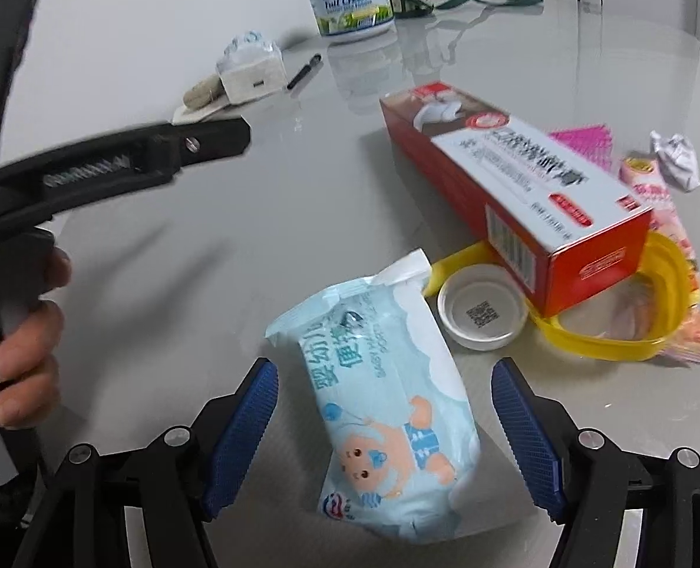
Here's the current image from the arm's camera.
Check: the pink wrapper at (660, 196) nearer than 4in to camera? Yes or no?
no
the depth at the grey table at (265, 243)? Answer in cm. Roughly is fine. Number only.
24
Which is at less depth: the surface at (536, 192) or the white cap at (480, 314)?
surface at (536, 192)
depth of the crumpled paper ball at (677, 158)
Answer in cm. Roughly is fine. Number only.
16
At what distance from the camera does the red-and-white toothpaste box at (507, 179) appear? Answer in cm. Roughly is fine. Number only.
13
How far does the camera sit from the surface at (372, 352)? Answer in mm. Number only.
123
